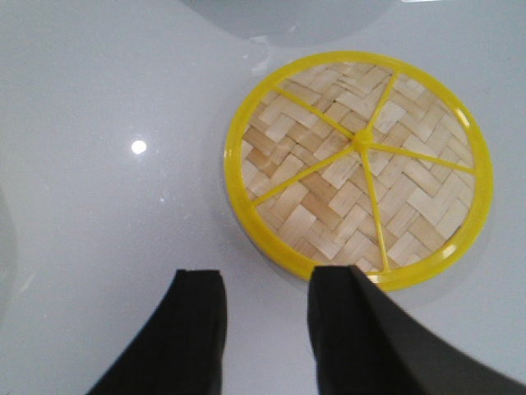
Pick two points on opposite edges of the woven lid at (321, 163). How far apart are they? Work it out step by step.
Physical size ≈ 21.9 cm
Edges: (225, 151), (491, 186)
Size in pixels = √((491 - 225)² + (186 - 151)²) = 268 px
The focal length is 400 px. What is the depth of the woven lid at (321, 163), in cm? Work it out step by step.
Distance = focal length · physical size / size in pixels = 400 · 21.9 / 268 = 32.7 cm
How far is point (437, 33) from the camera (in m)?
0.412
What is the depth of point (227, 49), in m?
0.407
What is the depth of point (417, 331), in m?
0.081
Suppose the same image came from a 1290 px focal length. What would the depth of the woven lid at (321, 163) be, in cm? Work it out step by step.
Distance = focal length · physical size / size in pixels = 1290 · 21.9 / 268 = 105.4 cm
